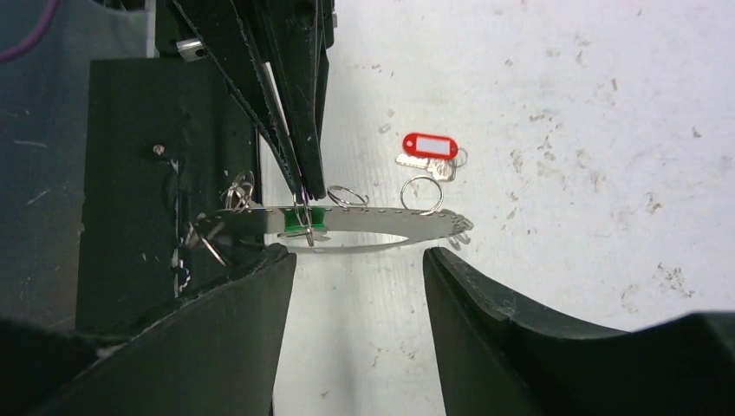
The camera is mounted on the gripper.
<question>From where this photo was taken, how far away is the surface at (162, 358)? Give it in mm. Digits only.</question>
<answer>55</answer>
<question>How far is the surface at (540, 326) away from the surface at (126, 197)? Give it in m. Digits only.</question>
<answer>0.318</answer>
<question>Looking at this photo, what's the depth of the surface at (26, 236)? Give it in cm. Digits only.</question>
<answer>28.2</answer>
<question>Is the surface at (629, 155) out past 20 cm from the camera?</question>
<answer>Yes</answer>
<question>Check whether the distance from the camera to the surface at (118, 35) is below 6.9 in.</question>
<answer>No</answer>
